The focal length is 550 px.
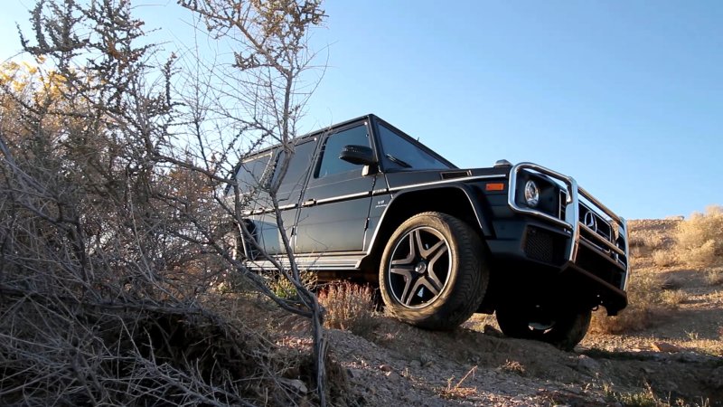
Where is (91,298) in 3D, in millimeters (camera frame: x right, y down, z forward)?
(-1047, 370, 2127)

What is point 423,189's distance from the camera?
4.56m

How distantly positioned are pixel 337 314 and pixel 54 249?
98.0 inches

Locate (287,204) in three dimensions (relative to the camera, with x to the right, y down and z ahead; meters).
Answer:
(-0.81, 0.01, 6.00)

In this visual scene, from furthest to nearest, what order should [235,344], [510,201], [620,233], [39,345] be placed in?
[620,233], [510,201], [235,344], [39,345]

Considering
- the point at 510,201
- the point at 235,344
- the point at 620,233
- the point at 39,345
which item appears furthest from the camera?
the point at 620,233

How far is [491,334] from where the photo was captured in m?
5.32

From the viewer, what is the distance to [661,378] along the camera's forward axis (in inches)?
178

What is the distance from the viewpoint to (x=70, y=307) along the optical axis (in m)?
2.14

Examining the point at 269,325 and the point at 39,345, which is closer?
the point at 39,345

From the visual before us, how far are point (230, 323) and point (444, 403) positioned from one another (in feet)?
4.10

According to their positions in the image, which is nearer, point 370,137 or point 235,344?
point 235,344

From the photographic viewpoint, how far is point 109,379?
73.0 inches

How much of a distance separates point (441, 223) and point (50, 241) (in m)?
2.74

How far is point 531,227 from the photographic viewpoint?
13.1ft

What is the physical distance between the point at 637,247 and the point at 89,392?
2022 centimetres

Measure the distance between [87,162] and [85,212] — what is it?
212 millimetres

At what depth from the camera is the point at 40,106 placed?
2496 mm

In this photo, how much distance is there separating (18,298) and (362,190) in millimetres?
3432

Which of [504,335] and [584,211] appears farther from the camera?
[504,335]

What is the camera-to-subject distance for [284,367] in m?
2.38

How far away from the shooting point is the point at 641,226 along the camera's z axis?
2422 centimetres

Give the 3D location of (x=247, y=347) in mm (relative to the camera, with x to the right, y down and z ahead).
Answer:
(-478, 603, 2293)
